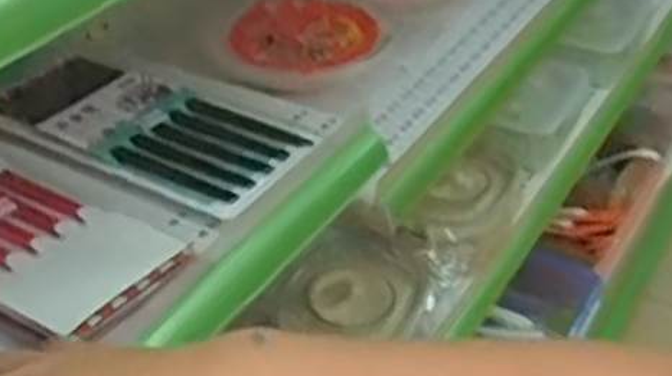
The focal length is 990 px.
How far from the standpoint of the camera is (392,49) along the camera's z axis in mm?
1003

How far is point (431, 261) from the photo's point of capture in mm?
1114

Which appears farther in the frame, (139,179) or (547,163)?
(547,163)

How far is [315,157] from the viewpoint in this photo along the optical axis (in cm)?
70.4

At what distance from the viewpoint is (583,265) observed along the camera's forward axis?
1.755m

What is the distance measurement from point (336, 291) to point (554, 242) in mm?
861

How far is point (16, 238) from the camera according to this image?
1.986 feet

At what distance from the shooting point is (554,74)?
1523mm

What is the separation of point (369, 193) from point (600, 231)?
42.97 inches

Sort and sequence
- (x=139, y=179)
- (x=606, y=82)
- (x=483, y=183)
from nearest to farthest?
(x=139, y=179) → (x=483, y=183) → (x=606, y=82)

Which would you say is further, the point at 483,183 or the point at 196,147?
the point at 483,183

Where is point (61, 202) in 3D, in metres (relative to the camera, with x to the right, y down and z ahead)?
(-0.179, 0.010, 0.636)

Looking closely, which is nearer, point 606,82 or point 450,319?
point 450,319

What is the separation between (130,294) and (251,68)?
1.354 ft

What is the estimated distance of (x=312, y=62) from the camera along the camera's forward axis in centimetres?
99.6

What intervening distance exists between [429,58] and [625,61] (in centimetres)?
78.4

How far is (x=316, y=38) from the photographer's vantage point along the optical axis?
1029 millimetres

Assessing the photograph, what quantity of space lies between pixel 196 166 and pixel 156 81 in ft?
0.410

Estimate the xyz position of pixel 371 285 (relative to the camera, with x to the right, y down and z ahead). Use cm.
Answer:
(3.8, 10.5, 106.4)

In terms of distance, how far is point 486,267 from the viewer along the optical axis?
117.5 cm

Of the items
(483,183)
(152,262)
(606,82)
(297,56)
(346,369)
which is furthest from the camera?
(606,82)

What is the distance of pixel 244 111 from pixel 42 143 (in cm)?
15.5

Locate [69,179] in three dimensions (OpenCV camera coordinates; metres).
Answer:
(-0.186, -0.006, 0.680)
